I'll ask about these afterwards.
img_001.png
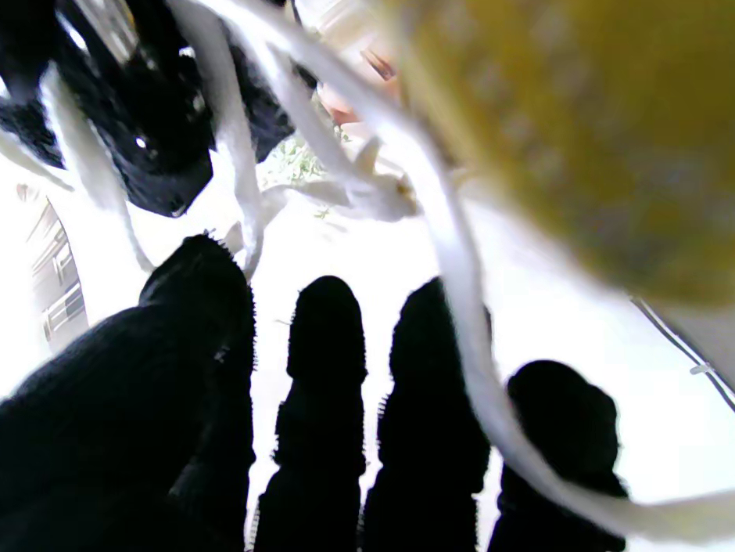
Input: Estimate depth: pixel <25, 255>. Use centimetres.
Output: 67.3 cm
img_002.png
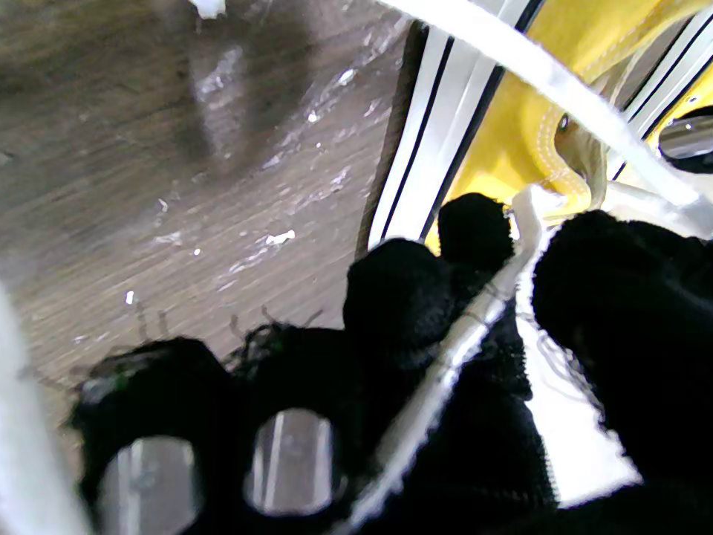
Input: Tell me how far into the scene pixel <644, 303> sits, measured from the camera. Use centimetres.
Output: 6.3 cm
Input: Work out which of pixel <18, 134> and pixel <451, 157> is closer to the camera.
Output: pixel <18, 134>
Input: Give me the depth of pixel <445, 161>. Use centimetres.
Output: 18.5 cm
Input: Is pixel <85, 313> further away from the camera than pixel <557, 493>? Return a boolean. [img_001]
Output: true
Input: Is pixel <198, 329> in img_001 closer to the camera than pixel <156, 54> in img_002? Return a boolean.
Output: true
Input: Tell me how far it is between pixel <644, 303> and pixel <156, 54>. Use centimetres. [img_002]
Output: 11.4 cm
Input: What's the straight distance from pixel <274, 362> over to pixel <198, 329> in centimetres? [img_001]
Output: 43.0 cm
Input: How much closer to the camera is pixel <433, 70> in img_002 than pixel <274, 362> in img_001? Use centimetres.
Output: 32.5 cm
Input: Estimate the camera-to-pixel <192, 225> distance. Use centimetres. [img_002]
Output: 14.4 cm
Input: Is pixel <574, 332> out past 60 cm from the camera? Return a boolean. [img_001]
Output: false
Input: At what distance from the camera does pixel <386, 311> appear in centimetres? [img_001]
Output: 45.9 cm
